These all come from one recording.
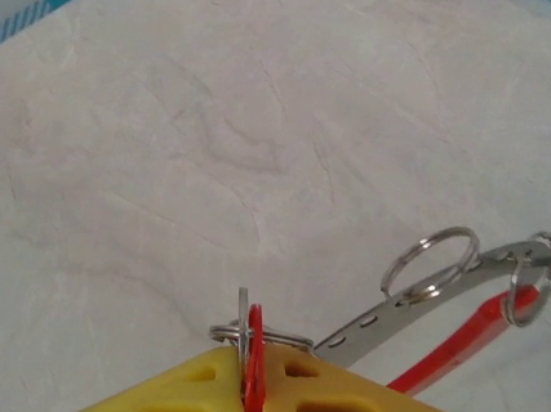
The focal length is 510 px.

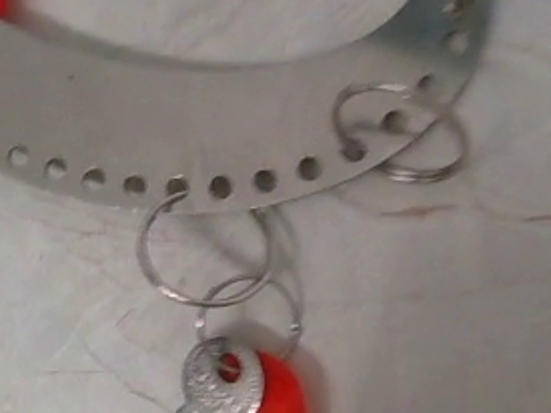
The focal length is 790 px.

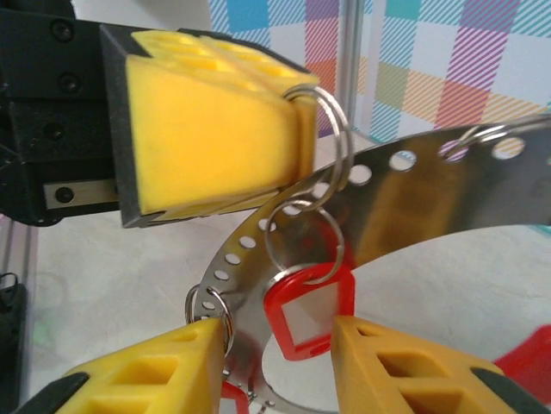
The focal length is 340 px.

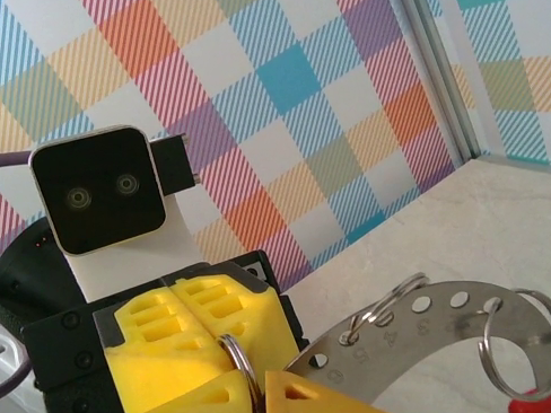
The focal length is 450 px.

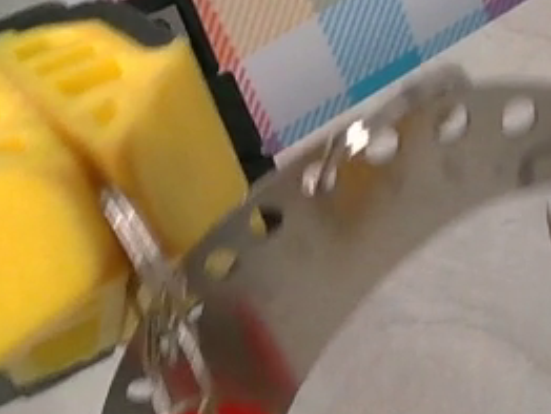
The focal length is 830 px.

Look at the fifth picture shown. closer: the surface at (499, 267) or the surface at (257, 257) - The surface at (257, 257).
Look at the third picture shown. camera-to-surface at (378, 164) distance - 0.066 m.
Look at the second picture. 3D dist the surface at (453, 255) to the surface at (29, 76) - 0.086 m.
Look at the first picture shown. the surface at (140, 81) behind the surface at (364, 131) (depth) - 0.061 m.
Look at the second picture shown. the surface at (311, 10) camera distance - 0.145 m.
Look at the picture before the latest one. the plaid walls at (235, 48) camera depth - 0.713 m.
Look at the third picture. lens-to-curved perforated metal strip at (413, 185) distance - 0.067 m.
